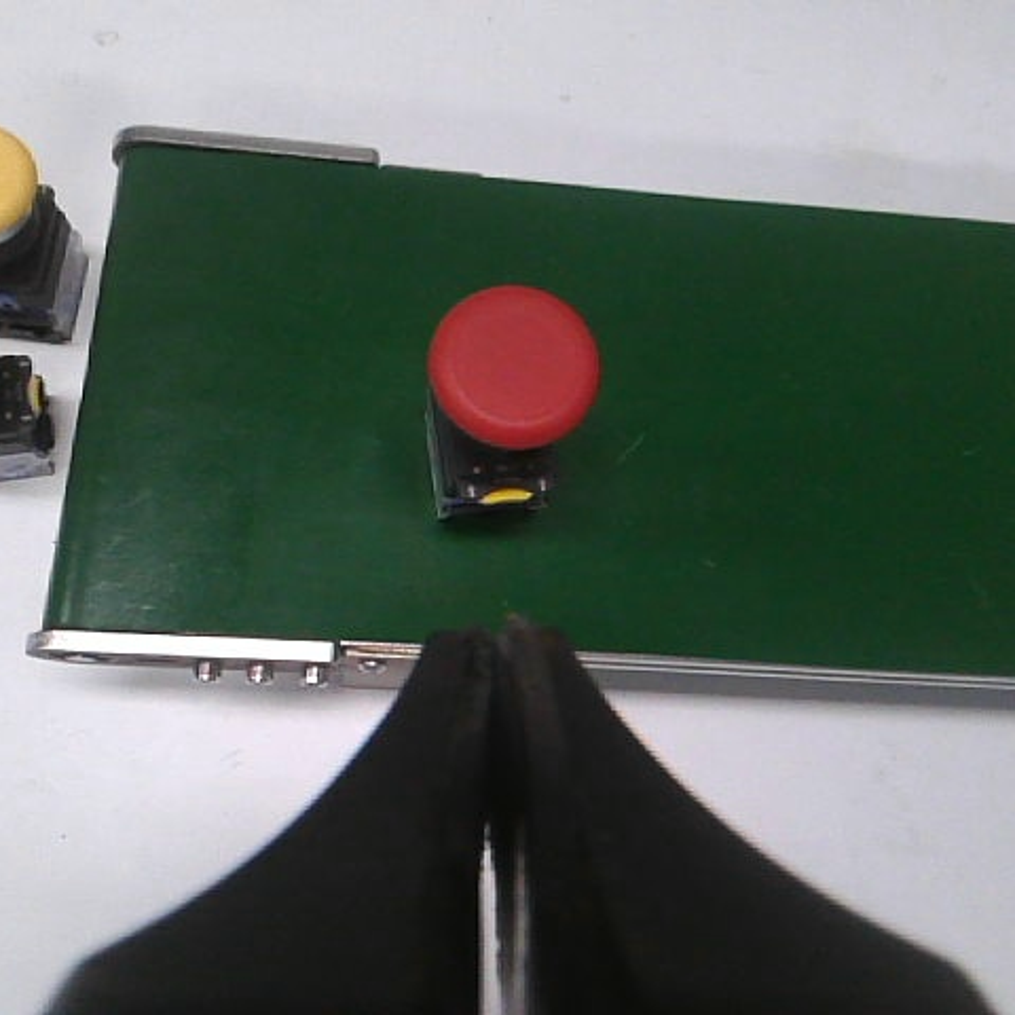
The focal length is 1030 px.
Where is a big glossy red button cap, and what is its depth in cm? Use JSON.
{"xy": [512, 349], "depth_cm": 24.3}
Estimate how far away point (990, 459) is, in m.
0.318
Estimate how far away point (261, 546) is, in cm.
28.4
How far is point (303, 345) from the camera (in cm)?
30.4
